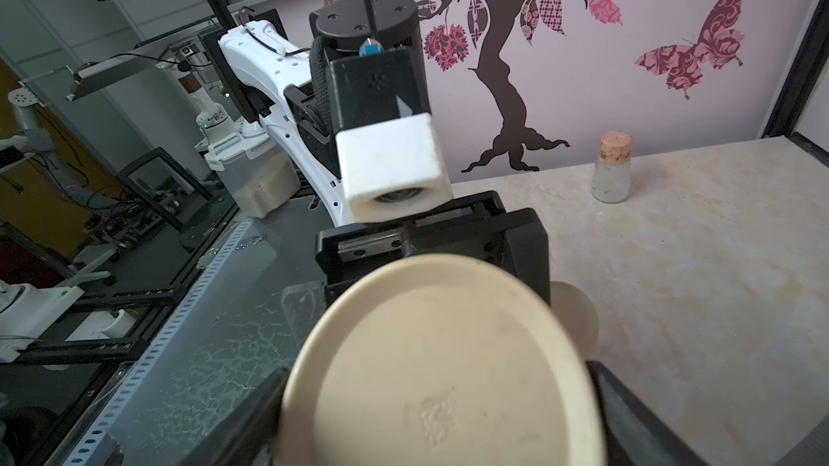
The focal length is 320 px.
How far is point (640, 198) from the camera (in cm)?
59.0
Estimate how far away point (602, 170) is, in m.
0.57
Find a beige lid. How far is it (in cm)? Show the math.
Location: (440, 396)
Edge pixels: (290, 376), (589, 376)
Apparent span = 589 - 290 = 299 px
Real span ≈ 7.1 cm
Distance = focal length · real span / apparent span = 320 · 7.1 / 299 = 7.6 cm
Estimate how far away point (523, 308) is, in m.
0.08
